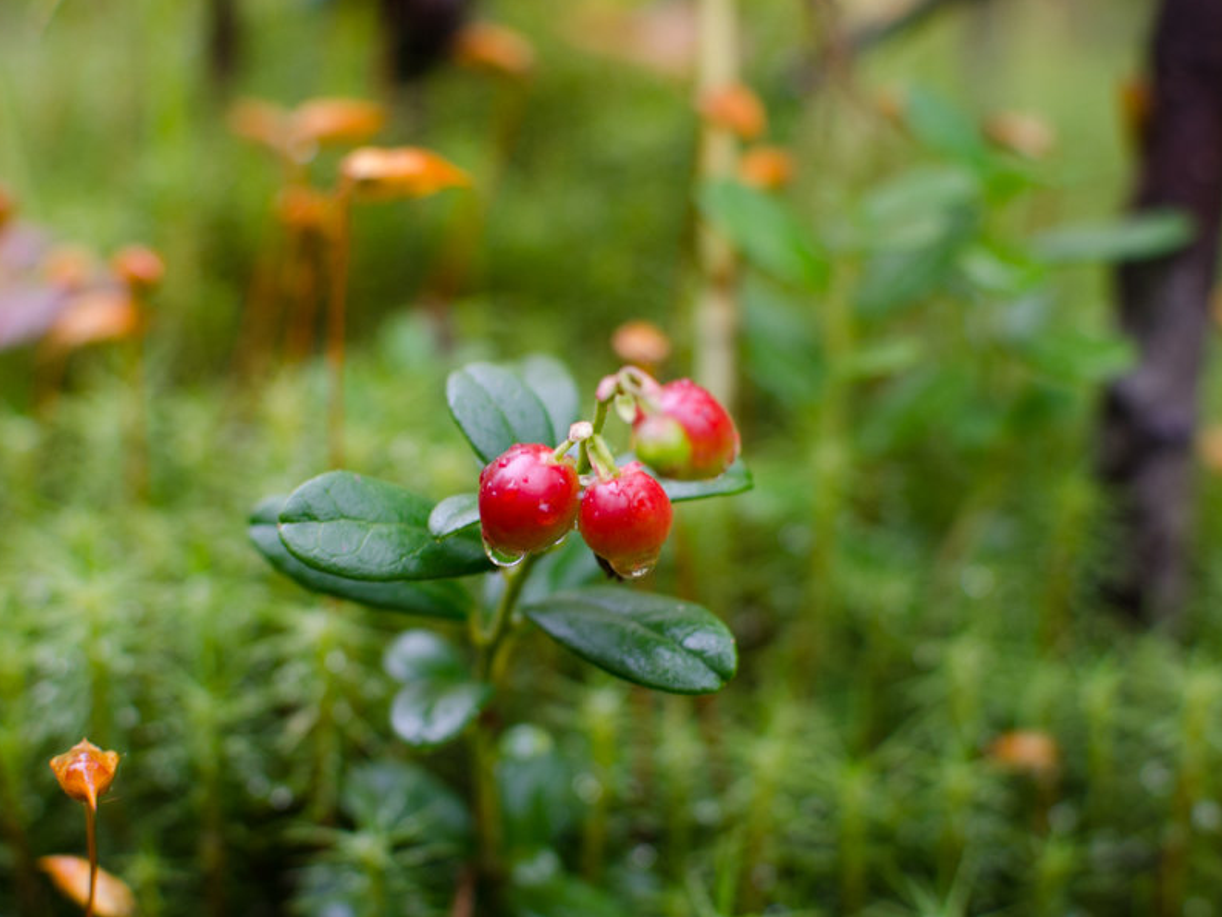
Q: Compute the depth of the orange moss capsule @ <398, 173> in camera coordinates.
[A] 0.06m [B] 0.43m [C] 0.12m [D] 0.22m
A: C
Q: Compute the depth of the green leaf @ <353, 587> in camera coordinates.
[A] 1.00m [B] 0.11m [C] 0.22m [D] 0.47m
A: B
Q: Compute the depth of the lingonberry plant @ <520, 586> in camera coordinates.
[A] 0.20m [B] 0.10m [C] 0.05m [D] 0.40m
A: B
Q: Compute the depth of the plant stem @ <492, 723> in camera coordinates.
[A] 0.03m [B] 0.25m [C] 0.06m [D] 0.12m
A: D
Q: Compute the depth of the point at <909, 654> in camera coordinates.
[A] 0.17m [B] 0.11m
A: A
